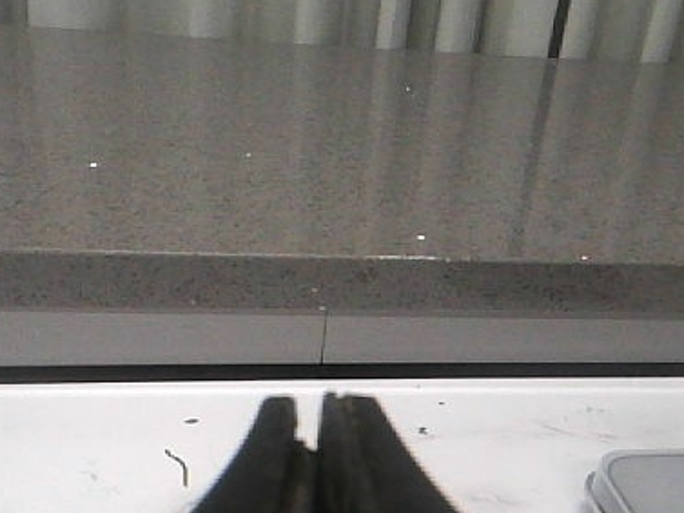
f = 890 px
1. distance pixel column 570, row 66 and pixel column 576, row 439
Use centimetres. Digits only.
72.1
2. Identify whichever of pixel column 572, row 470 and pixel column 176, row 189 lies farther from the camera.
pixel column 176, row 189
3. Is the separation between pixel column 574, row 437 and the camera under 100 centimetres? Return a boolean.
true
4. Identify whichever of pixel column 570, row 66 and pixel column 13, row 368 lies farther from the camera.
pixel column 570, row 66
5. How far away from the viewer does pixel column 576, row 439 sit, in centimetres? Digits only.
57.9
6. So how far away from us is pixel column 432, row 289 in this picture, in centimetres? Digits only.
59.5
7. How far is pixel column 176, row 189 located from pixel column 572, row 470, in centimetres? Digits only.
33.6
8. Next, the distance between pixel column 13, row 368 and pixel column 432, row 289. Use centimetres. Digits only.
28.4
